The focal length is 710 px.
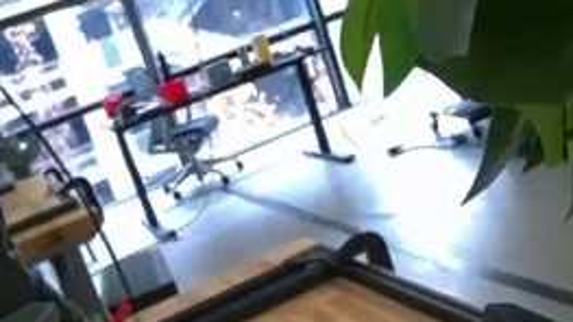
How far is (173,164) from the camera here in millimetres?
4809

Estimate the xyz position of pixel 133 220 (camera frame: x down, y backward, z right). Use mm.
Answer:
(400, -4634, -1019)

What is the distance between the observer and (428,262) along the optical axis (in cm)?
313.8

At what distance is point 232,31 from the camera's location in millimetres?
4882

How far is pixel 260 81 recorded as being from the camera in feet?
16.371

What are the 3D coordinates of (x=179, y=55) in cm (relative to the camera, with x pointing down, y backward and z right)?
(-70.1, -476.6, -72.3)

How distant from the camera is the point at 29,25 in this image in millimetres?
4401

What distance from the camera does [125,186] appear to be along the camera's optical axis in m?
4.685

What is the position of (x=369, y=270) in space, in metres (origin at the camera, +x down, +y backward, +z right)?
(0.134, -0.859, 0.098)

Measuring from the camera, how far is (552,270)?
2.748m

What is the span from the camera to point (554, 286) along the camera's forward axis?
8.626ft

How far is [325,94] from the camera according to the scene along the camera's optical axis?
517.7 centimetres
